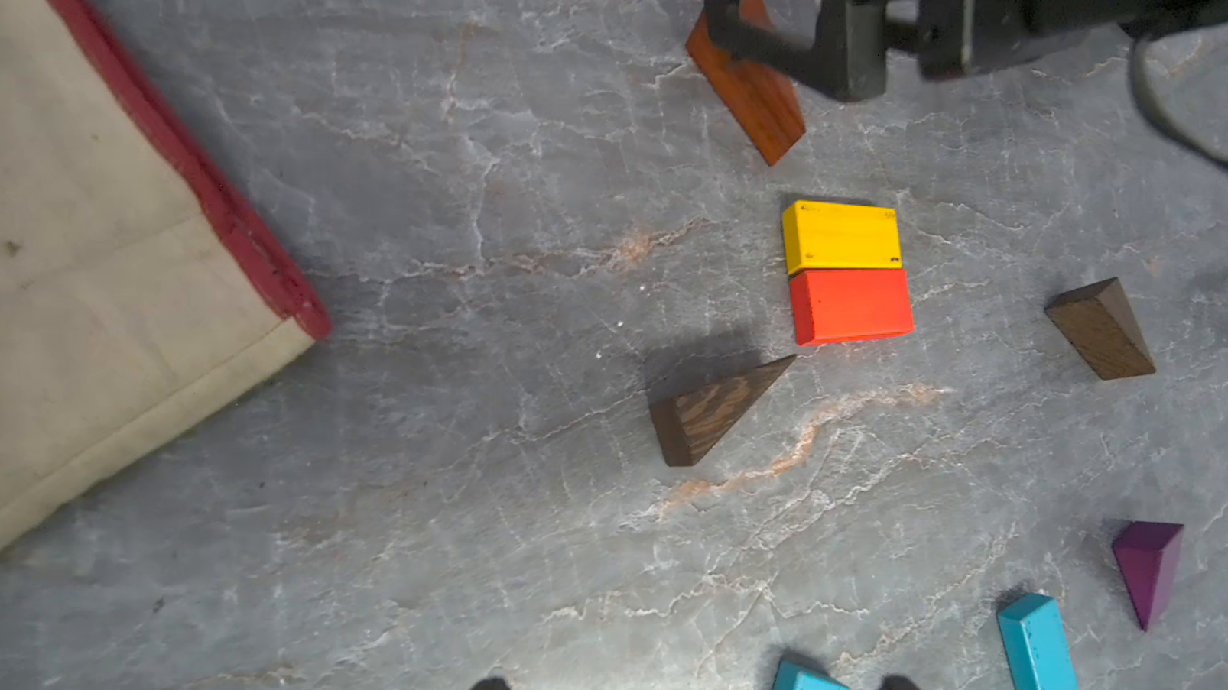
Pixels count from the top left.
To pick up the red rectangular block at pixel column 852, row 305, how wide is it across?
about 1.2 in

To pick up the yellow block at pixel column 836, row 235, how wide is it across?
about 1.1 in

the depth at the yellow block at pixel column 836, row 235?
about 9.6 in

